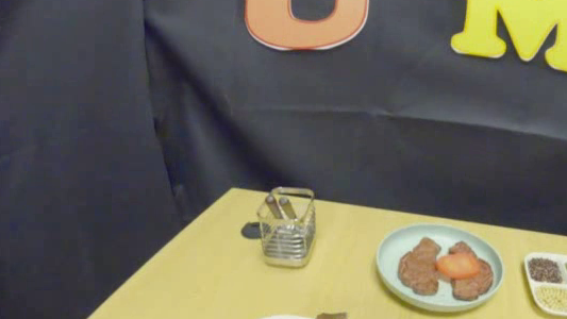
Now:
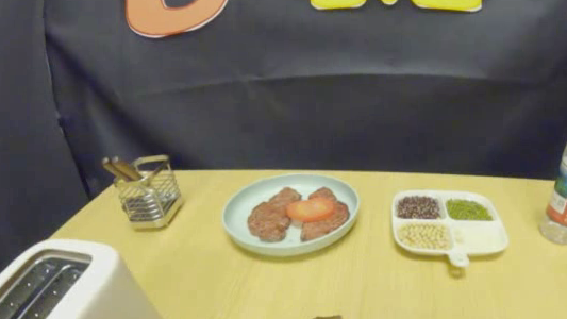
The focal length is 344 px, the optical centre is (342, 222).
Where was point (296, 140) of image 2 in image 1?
[417, 182]
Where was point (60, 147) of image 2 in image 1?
[148, 150]
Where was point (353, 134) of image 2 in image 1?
[473, 183]
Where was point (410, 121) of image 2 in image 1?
[526, 177]
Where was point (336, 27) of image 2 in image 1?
[471, 74]
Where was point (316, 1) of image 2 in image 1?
[456, 44]
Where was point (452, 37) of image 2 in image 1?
out of view
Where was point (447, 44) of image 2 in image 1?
out of view
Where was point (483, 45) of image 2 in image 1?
out of view
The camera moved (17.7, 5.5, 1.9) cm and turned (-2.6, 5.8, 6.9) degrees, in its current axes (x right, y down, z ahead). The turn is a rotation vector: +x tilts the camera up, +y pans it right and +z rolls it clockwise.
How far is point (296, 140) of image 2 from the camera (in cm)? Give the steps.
In image 1: (417, 182)
Lens distortion: too large to triangulate
Estimated depth ≈ 73.1 cm
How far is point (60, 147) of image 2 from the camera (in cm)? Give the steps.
In image 1: (148, 150)
Lens distortion: too large to triangulate
Estimated depth ≈ 65.2 cm
